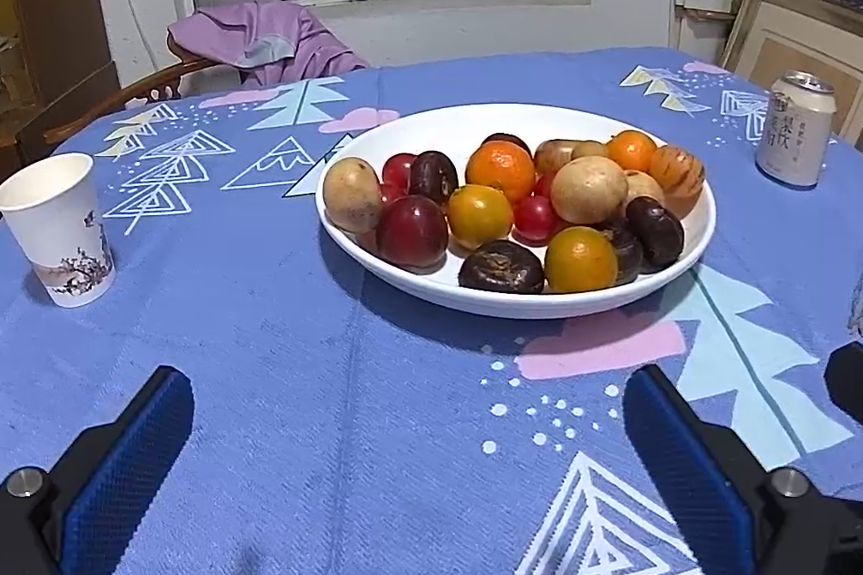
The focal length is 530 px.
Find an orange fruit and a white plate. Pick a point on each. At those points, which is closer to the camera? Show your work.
Orange fruit: at (502, 165), depth: about 31.7 cm
White plate: at (455, 130), depth: about 42.5 cm
Depths: 31.7 < 42.5
Closer to the camera: orange fruit
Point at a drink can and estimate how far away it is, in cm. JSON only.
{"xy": [802, 103], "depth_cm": 32.9}
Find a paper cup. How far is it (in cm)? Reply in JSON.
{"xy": [50, 207], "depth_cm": 25.5}
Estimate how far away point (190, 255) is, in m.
0.336
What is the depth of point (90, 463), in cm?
7.0
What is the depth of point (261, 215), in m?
0.375
